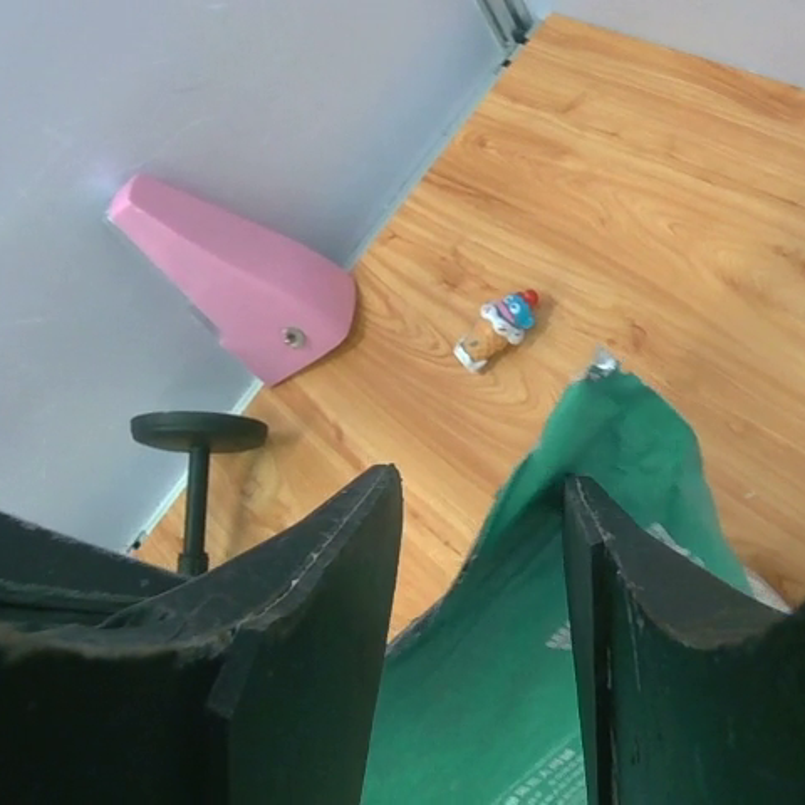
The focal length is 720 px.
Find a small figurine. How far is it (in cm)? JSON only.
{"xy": [507, 314], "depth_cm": 56.1}
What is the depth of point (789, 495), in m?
0.46
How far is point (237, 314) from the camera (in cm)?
60.7
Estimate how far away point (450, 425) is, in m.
0.58
